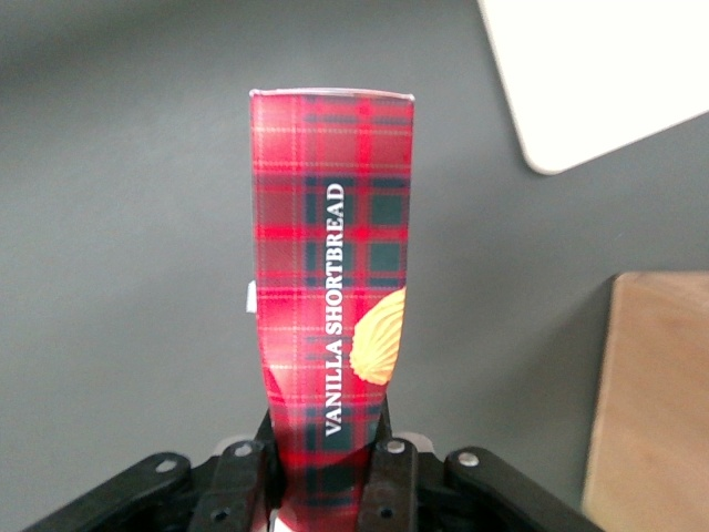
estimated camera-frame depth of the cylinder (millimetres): Not in the image
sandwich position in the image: No sandwich visible
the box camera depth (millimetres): 115
